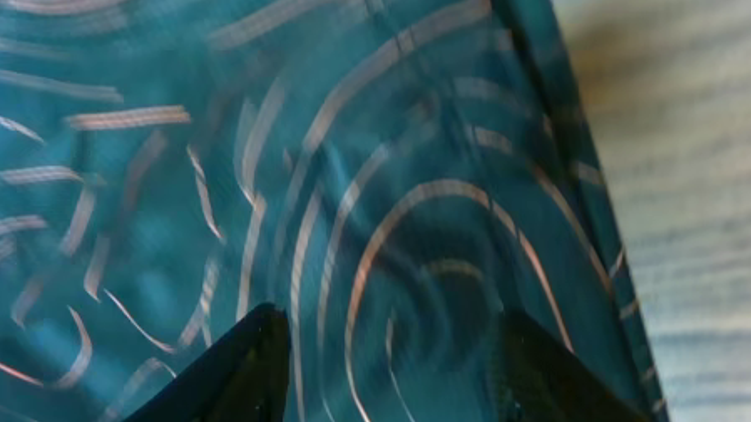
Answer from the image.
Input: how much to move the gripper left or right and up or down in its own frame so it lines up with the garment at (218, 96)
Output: 0.044 metres to the left, 0.022 metres up.
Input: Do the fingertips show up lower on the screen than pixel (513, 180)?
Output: Yes.
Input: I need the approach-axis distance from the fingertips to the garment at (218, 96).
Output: Approx. 0.060 metres.
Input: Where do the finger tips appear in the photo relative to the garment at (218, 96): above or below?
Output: Below.
